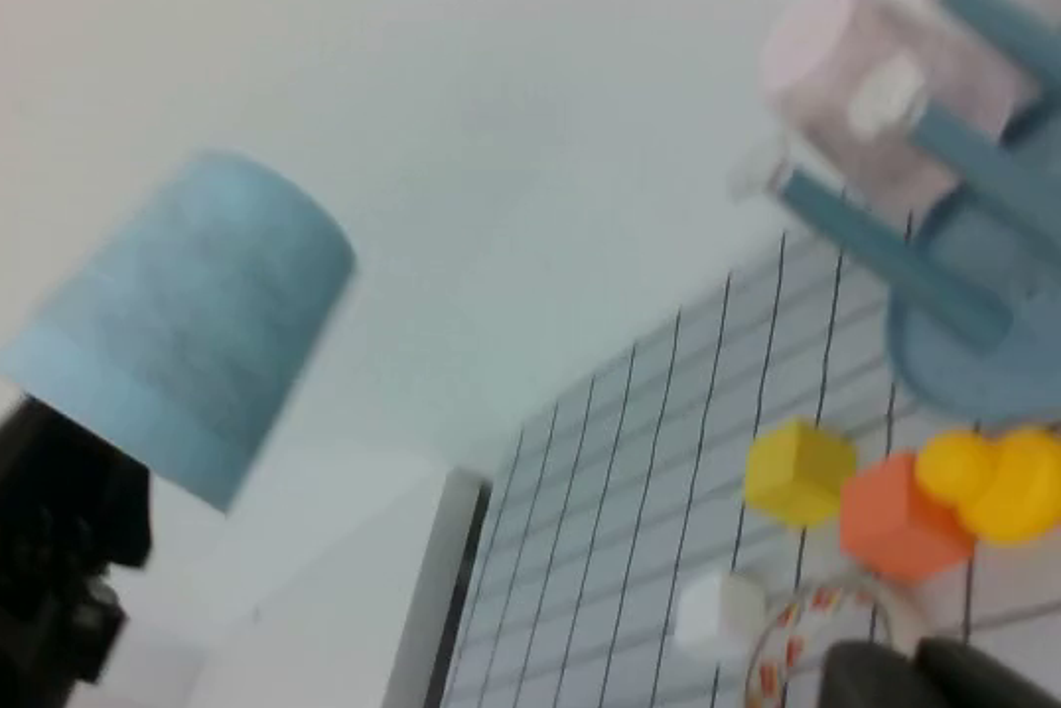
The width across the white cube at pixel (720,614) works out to 1.6 inches.
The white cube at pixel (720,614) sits 20.3 inches from the camera.
